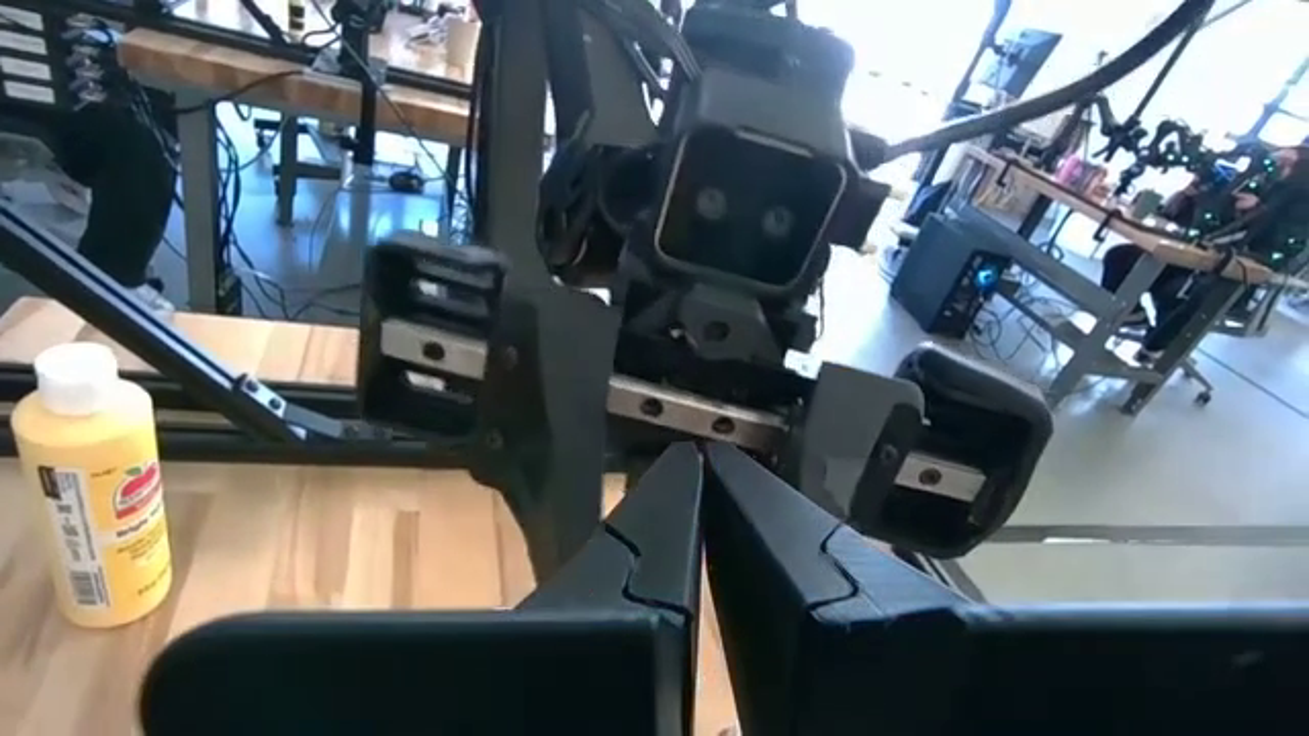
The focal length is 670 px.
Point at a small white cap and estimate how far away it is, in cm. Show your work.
Location: (74, 366)
Opposite edges: (72, 344), (83, 415)
Size in the image = √((83 − 72)² + (415 − 344)²) = 72 px
Physical size ≈ 3.2 cm
Depth = focal length × physical size / size in the image = 670 × 3.2 / 72 = 29.8 cm
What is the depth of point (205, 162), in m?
1.30
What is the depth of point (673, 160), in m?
0.17
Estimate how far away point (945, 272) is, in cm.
333.4
